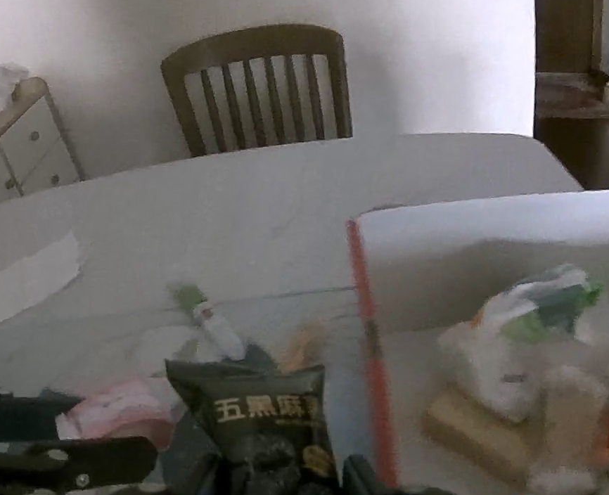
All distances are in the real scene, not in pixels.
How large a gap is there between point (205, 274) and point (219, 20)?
941mm

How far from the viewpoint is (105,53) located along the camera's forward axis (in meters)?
1.237

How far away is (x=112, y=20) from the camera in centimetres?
118.7

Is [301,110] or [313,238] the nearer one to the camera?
[313,238]

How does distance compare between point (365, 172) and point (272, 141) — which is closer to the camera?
point (365, 172)

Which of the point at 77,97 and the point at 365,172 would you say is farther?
the point at 77,97

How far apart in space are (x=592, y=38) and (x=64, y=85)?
9.473 feet

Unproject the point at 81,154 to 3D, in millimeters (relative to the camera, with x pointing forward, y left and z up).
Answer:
(1408, 638, 290)

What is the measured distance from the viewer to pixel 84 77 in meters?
1.270

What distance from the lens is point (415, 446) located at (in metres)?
0.310

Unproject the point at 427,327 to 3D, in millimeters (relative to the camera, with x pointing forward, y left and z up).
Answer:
(387, -94, -59)

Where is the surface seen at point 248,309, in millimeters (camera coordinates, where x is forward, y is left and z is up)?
(444, 48, -52)

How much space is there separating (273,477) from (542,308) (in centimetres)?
21.7

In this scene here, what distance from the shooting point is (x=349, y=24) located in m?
1.220

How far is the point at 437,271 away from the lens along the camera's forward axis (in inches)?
14.08

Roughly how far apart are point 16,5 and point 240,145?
73.8 centimetres

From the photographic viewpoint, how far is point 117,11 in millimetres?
1174

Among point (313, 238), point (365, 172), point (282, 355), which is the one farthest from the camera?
point (365, 172)

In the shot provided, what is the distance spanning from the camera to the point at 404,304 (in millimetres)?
373

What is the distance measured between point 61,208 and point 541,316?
616 mm

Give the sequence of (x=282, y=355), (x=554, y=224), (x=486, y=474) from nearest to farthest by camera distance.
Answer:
(x=486, y=474)
(x=554, y=224)
(x=282, y=355)

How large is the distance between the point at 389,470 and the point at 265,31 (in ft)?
3.841

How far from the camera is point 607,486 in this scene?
0.244 meters
